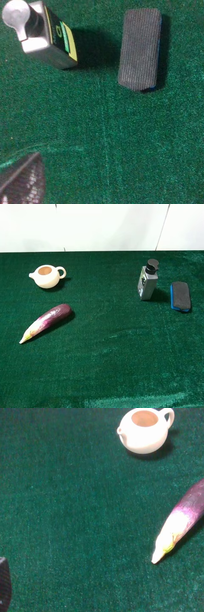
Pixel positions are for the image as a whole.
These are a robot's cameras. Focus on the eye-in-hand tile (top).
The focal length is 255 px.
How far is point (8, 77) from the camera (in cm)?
42.1
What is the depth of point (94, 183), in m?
0.39
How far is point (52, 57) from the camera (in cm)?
34.8
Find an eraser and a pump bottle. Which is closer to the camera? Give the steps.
Eraser: at (139, 49), depth ≈ 36.6 cm
Pump bottle: at (42, 34), depth ≈ 30.7 cm
Depths: 30.7 < 36.6
Answer: pump bottle
